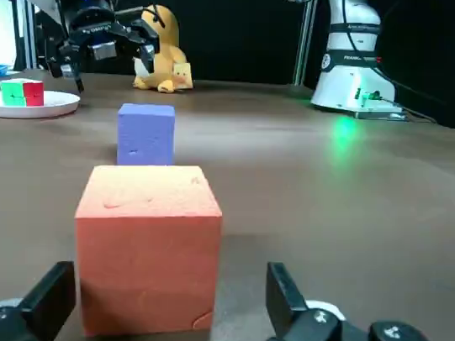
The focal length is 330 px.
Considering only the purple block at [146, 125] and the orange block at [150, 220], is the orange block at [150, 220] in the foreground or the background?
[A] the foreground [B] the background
[A] the foreground
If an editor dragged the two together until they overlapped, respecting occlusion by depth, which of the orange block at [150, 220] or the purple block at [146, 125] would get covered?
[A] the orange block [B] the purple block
[B] the purple block
